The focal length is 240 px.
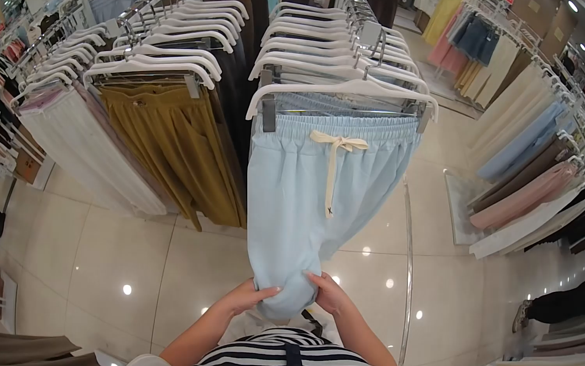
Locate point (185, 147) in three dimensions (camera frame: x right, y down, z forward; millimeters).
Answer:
(-271, -90, 563)

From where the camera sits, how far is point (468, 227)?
1.495m

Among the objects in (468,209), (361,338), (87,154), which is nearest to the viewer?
(361,338)

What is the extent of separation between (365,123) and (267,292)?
37.3 centimetres

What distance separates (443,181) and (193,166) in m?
1.831

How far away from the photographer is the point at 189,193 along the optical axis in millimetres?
854

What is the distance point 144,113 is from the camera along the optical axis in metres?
0.467

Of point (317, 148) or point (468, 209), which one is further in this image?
point (468, 209)

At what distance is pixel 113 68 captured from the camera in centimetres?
35.5

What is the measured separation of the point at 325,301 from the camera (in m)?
0.456

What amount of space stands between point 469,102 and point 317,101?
2.725 m

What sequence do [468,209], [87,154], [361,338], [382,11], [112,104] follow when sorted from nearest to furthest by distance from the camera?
[361,338], [112,104], [382,11], [87,154], [468,209]

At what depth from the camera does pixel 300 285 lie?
45.9cm

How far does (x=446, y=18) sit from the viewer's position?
1547 millimetres

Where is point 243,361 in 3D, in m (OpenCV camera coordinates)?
(-0.052, 0.209, 0.219)

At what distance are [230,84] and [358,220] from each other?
0.550 meters

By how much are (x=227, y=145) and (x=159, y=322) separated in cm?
122.5

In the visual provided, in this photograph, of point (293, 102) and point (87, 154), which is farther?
point (87, 154)

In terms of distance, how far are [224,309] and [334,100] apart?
468 millimetres

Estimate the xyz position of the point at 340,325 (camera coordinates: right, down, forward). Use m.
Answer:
(0.107, 0.295, 0.431)

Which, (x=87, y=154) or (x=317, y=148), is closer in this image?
(x=317, y=148)

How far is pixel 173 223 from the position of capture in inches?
54.00

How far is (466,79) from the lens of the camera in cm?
179.9
